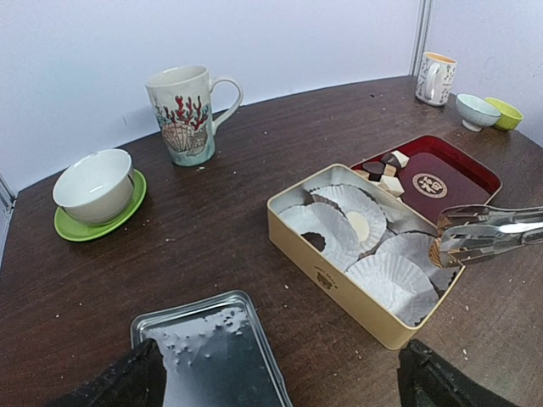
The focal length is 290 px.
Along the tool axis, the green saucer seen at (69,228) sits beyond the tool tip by 21.3 centimeters.
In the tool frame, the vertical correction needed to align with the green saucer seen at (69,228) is 6.3 centimeters down.
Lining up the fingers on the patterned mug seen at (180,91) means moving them 13.2 centimeters left and 9.3 centimeters up.
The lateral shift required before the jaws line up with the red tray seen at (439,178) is 24.5 centimeters right.
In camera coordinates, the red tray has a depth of 39.3 centimeters.
